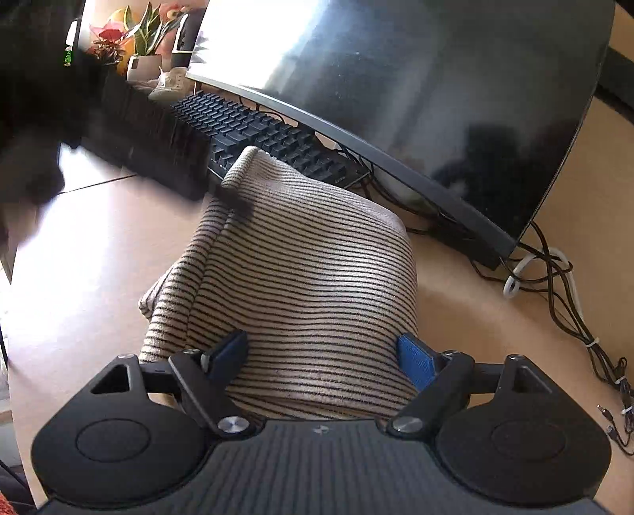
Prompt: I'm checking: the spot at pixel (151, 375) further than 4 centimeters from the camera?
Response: Yes

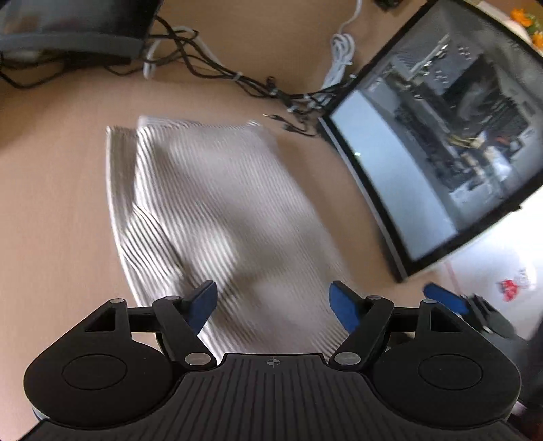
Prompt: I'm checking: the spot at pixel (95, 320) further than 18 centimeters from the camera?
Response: No

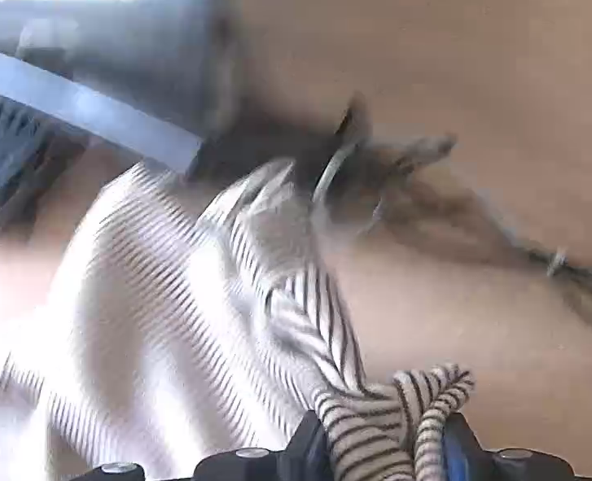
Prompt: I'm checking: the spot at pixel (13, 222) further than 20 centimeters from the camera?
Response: Yes

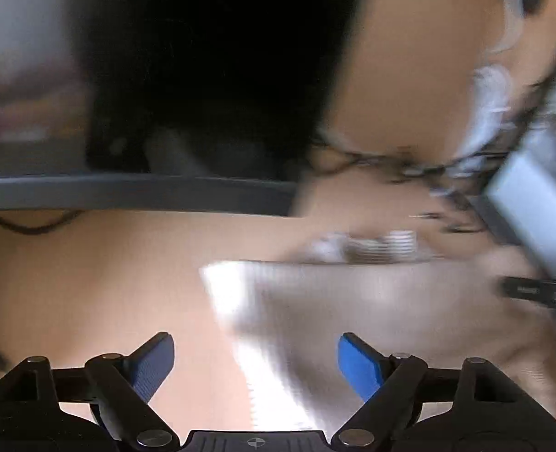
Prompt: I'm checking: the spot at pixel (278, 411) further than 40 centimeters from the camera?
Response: No

